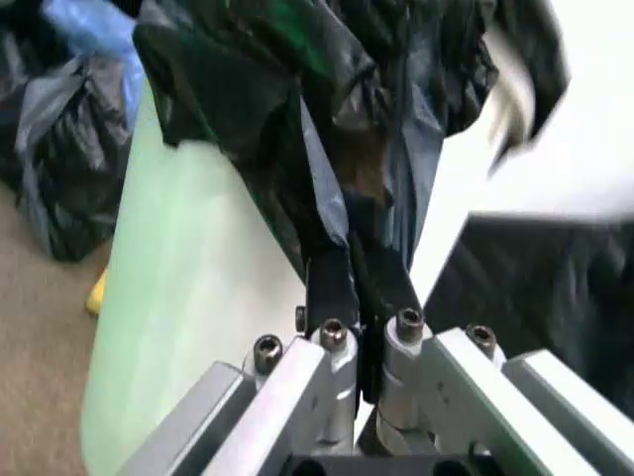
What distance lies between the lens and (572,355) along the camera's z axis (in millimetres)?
318

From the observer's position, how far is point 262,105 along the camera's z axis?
0.122 metres

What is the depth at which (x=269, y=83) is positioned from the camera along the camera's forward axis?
0.400 ft

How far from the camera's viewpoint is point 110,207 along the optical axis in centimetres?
56.2
